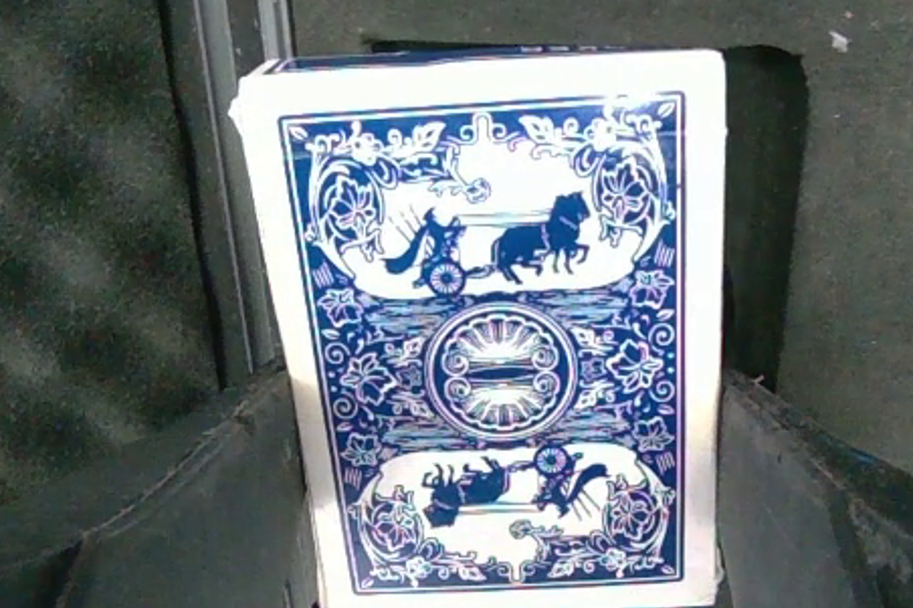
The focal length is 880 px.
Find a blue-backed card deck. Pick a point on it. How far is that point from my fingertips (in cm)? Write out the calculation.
Where the fingertips would meet: pixel (509, 383), depth ≈ 14.9 cm
Blue-backed card deck: pixel (487, 188), depth ≈ 11.5 cm
Ahead = object depth − fingertip depth = 11.5 − 14.9 = -3.4 cm
Right of the fingertips ≈ -0.2 cm
Down from the fingertips ≈ -3.0 cm
Distance = √(ahead² + right² + down²) = √((-3.4)² + (-0.2)² + (-3.0)²) = 4.5 cm
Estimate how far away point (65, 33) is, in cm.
13.9
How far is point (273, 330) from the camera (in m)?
0.16
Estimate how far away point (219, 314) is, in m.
0.17
